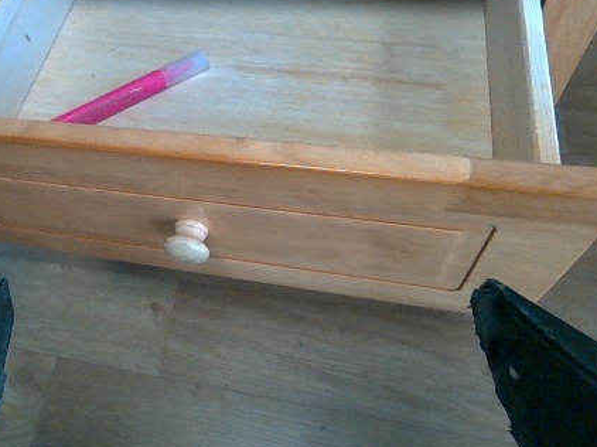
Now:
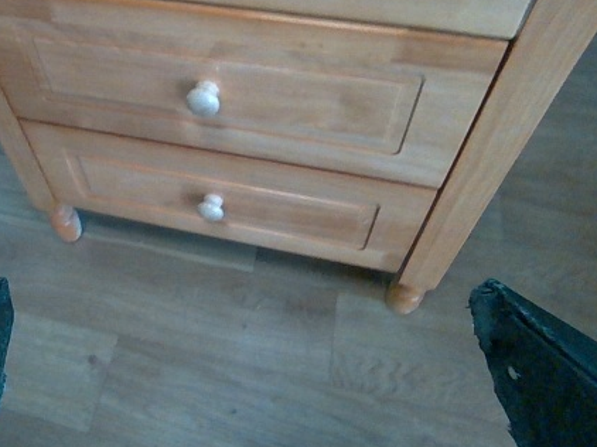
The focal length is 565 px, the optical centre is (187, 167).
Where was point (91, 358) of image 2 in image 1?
[153, 306]
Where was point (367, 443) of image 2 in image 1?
[440, 365]
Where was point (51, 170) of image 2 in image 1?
hidden
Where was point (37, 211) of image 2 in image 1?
hidden
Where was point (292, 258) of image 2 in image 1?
hidden
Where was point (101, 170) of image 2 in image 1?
hidden
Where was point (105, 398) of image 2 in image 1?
[171, 342]
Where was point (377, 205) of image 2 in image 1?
hidden
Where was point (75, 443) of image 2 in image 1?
[147, 387]
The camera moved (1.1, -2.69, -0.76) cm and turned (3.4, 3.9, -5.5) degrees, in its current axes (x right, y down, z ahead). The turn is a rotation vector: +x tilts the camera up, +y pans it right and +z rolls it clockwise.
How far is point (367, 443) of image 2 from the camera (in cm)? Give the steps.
In image 1: (440, 365)
Lens distortion: small
Corrected for the turn = (440, 365) rotated by (-3.4, -3.9, 5.5) degrees = (379, 419)
Disparity in y = 419 − 443 = -24 px
Pixels from centre = 419 − 167 = 252 px
Depth = (focal length × move down − pixels from centre × move ahead) / disparity = (565 × (-2.69) − 252 × (-0.76)) / (-24) = (-1519.85 − (-191.52)) / (-24) = -1328.33 / (-24) = 55.3 cm
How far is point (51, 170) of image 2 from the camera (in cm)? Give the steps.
In image 1: hidden, so can't triangulate
Estimated depth ≈ 59.1 cm
